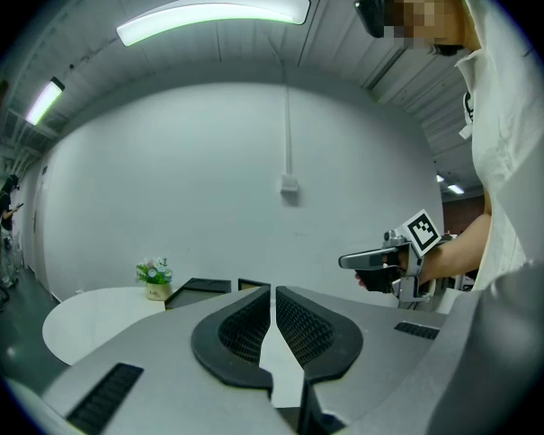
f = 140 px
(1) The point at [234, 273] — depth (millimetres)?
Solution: 664 millimetres.
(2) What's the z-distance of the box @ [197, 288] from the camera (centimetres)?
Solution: 50.0 centimetres.
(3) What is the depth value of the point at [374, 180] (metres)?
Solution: 0.842 metres.
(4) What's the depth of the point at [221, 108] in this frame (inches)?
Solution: 28.5 inches.
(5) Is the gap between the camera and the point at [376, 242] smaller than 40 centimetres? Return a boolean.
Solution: False
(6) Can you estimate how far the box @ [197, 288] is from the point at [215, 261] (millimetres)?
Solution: 176 millimetres.
